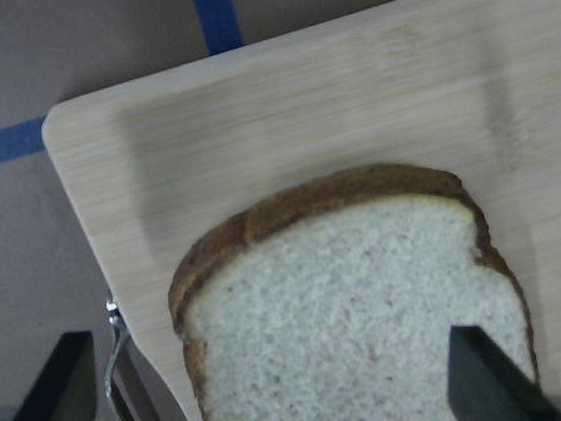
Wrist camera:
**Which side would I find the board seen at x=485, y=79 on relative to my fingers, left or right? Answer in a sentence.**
To bring the tool in line with the board seen at x=485, y=79, nudge it right.

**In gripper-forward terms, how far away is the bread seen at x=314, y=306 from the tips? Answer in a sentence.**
The remaining forward travel before the fingers are even with the bread seen at x=314, y=306 is 8 millimeters.

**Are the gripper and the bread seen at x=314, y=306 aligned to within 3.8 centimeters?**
Yes

